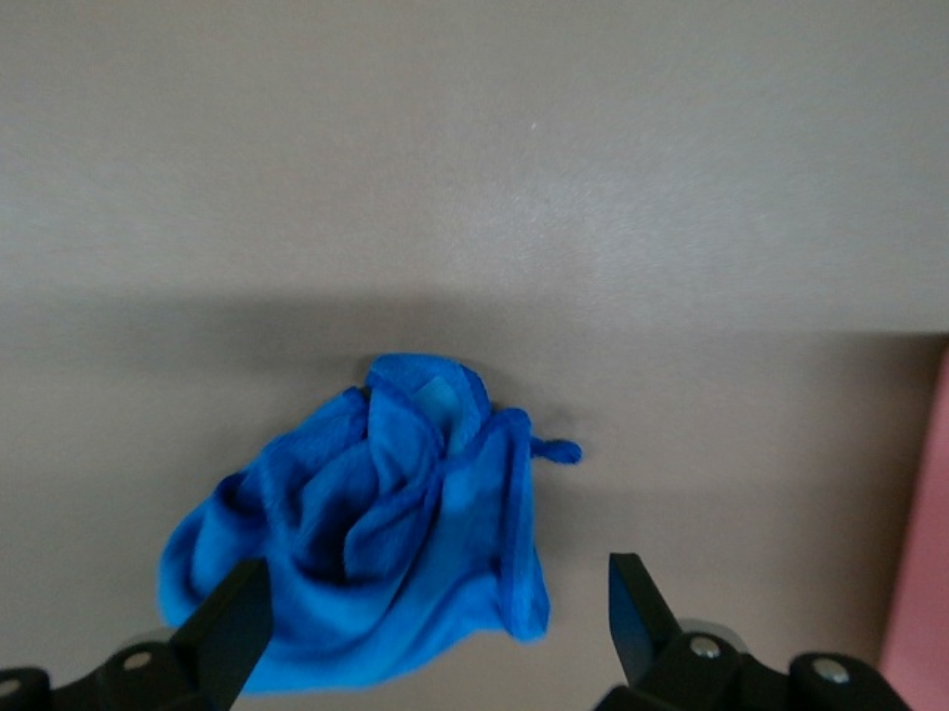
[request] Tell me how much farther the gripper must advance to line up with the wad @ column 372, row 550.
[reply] It's 0.011 metres.
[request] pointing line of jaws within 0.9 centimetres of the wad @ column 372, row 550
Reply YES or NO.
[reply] NO
